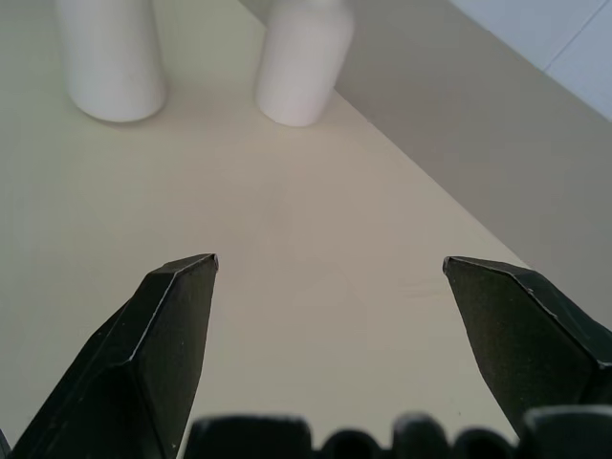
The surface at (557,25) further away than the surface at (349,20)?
Yes
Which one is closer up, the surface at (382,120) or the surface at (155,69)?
The surface at (155,69) is nearer.
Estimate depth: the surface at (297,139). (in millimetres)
402 mm, roughly.
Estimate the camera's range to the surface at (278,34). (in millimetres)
329 mm.
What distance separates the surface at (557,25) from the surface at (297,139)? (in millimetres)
About 510 mm, straight-line.
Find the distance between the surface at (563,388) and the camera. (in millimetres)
63 mm or so.
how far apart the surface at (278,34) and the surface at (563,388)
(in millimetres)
Roughly 338 mm in a straight line.
